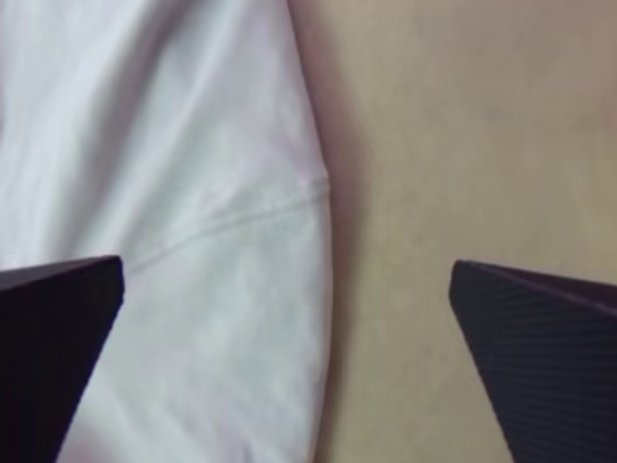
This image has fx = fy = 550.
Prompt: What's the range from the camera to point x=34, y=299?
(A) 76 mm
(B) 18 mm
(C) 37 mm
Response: (A)

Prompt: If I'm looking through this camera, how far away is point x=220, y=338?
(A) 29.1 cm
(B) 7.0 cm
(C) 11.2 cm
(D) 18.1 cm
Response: (D)

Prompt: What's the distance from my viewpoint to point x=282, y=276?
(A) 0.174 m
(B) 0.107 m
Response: (A)

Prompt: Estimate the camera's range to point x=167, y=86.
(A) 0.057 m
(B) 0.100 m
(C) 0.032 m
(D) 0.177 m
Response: (D)

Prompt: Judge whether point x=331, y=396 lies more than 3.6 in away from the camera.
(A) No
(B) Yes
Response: (B)

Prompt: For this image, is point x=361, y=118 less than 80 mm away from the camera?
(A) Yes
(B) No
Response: (B)

